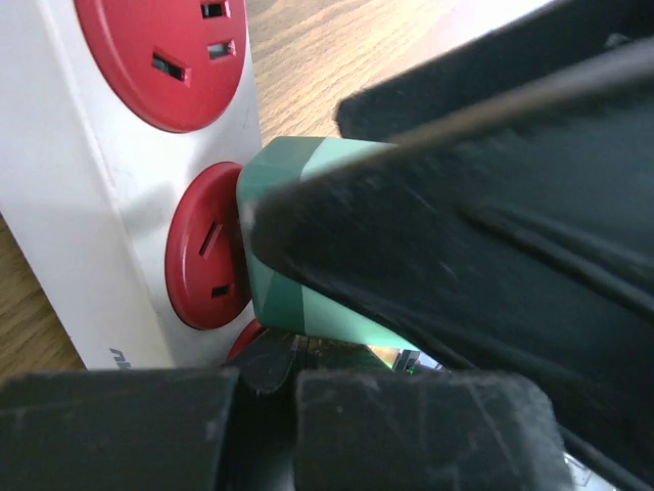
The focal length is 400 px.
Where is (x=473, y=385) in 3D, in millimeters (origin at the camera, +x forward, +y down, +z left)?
(33, 11, -12)

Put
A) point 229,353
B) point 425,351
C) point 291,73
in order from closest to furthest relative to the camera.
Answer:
1. point 425,351
2. point 229,353
3. point 291,73

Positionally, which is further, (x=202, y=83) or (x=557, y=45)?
(x=557, y=45)

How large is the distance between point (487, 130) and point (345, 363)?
51 millimetres

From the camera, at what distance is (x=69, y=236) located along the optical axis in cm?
6.7

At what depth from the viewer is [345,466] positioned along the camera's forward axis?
0.030 meters

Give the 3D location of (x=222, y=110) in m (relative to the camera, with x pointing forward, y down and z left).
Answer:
(0.073, -0.026, 0.020)

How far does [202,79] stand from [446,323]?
0.184 feet

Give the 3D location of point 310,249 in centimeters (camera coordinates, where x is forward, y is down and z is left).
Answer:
(6.1, 0.0, 0.3)

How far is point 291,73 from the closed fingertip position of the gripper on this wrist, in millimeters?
84

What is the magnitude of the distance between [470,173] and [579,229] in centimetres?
1.4

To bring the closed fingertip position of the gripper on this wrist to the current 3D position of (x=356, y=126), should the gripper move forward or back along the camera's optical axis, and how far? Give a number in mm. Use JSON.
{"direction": "back", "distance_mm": 28}

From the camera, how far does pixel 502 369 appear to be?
0.202 feet

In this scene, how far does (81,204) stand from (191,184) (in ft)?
0.060

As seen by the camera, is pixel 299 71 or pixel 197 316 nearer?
pixel 197 316

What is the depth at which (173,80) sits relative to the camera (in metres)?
0.061

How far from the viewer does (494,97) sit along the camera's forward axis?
0.108 meters

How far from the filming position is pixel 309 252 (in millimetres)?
61

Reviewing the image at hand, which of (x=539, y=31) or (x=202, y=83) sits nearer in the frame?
(x=202, y=83)

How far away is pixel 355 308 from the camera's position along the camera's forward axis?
0.212 feet

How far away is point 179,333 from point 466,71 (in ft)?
0.319

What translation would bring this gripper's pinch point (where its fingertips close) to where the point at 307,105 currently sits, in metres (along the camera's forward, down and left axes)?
(0.016, -0.076, 0.004)

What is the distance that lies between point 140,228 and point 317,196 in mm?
31

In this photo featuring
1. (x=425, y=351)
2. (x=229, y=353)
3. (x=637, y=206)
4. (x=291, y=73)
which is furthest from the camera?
(x=291, y=73)

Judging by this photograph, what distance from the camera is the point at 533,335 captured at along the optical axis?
0.057m

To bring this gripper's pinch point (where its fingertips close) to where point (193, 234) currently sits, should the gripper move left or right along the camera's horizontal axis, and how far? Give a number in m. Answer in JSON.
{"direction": "left", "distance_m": 0.019}

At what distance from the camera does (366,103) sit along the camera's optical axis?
11.8 centimetres
